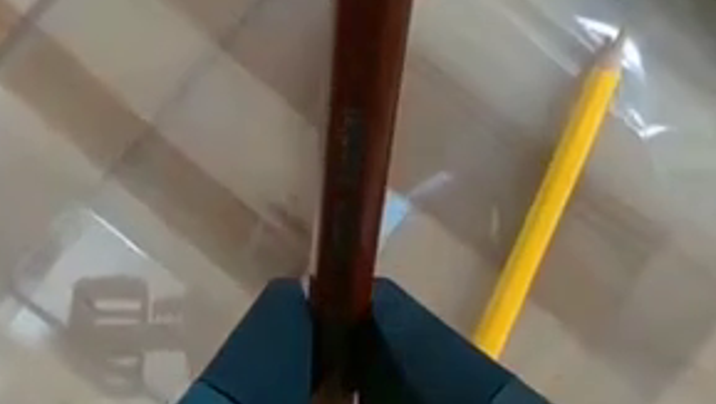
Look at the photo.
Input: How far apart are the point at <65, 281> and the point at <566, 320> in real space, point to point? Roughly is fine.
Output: approximately 13 cm
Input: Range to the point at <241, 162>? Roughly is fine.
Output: approximately 21 cm
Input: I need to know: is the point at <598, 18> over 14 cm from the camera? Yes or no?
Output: yes
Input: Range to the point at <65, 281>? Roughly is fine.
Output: approximately 20 cm
